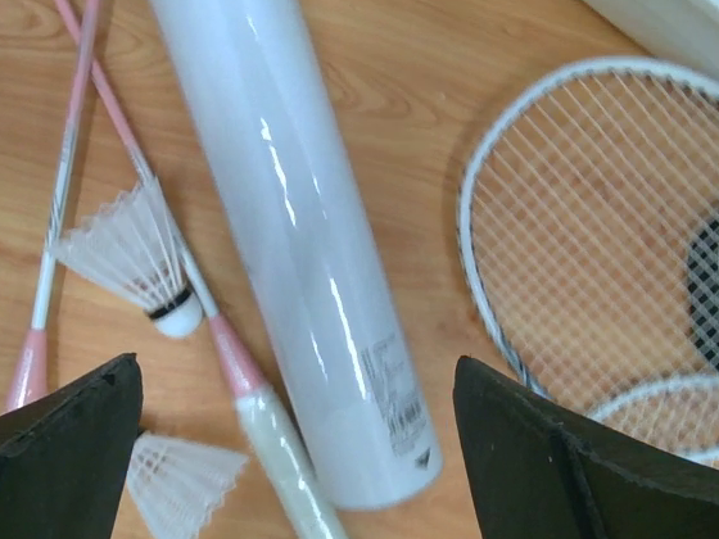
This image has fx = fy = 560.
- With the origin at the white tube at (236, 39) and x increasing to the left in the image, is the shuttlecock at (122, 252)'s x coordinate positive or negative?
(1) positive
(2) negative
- 1
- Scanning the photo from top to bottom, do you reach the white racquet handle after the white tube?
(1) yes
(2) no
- 1
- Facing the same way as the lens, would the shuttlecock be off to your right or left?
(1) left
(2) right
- 1
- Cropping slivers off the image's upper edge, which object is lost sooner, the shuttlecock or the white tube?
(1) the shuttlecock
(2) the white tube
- 2
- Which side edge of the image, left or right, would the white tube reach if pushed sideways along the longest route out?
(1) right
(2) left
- 1
